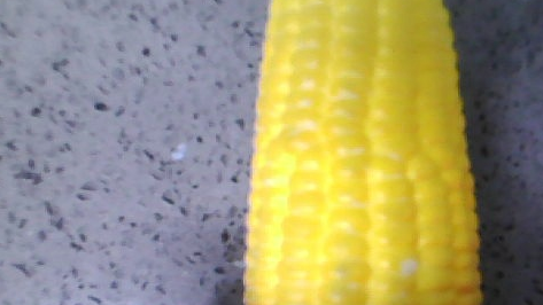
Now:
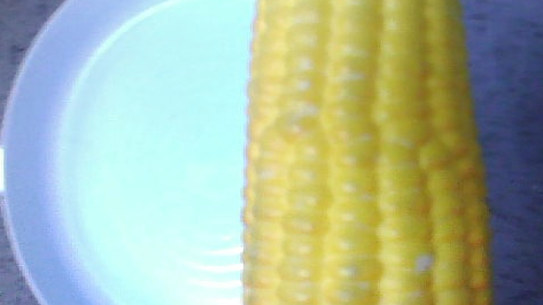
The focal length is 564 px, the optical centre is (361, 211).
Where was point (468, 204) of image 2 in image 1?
moved
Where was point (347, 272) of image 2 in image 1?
moved
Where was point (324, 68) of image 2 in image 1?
moved
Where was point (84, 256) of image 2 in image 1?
out of view
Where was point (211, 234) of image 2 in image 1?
out of view
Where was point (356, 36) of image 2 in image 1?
moved
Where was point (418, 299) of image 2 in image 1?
moved
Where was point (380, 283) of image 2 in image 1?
moved
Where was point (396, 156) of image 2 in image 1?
moved
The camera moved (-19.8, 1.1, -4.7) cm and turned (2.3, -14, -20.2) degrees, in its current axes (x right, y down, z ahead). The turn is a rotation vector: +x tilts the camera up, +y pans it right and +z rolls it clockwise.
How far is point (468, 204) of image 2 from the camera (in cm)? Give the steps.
In image 1: it moved, so can't triangulate
Estimated depth ~ 9.1 cm
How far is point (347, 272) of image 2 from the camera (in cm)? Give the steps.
In image 1: it moved, so can't triangulate
Estimated depth ~ 8.3 cm
